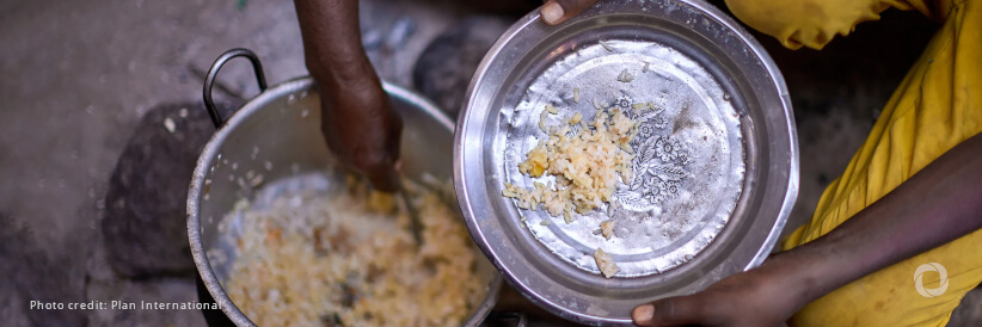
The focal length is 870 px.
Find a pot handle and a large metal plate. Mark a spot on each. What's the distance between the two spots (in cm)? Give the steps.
Pot handle: at (215, 74), depth: about 78.4 cm
Large metal plate: at (662, 153), depth: about 75.8 cm
Offset across the image: about 40.6 cm
Depth offset = 78.4 - 75.8 = 2.6 cm
Total distance = sqrt(offset across the image^2 + depth offset^2) = sqrt(40.6^2 + 2.6^2) = 40.7 cm
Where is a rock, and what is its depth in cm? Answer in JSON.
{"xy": [154, 193], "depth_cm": 100.7}
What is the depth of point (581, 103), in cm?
76.8
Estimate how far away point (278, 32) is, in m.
1.07
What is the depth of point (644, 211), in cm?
75.6
